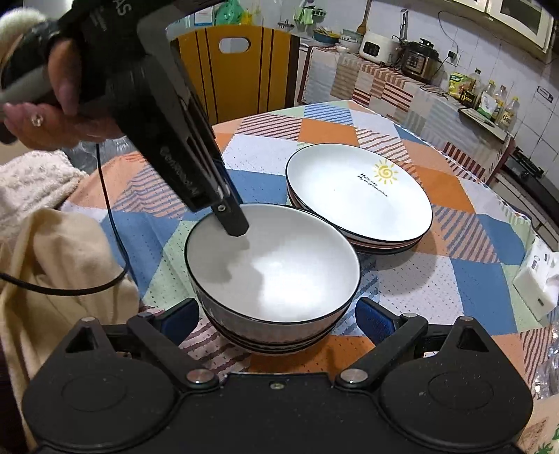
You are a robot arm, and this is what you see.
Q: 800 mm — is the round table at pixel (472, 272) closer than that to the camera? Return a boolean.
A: true
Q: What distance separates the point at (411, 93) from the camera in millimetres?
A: 1079
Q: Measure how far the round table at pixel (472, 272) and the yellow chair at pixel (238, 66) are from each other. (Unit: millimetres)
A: 750
